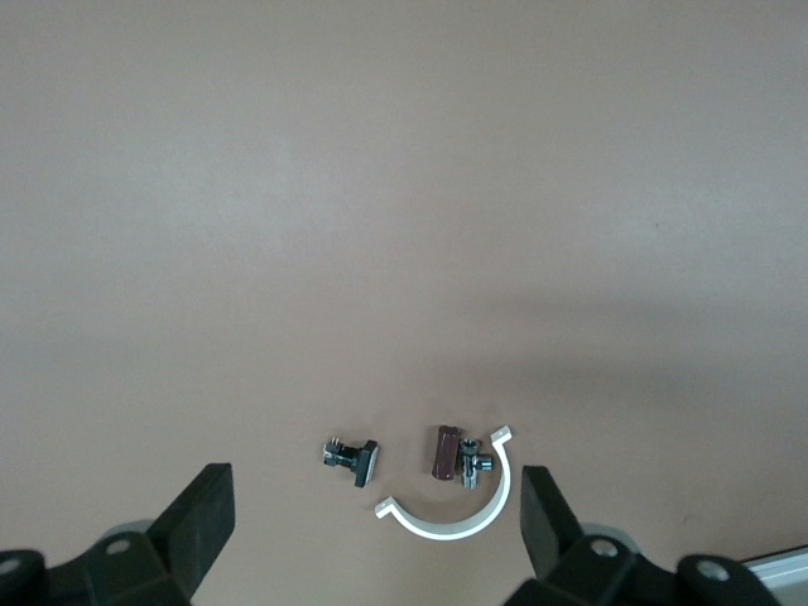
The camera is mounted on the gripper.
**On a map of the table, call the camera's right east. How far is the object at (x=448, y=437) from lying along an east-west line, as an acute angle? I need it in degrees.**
81

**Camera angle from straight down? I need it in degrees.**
7

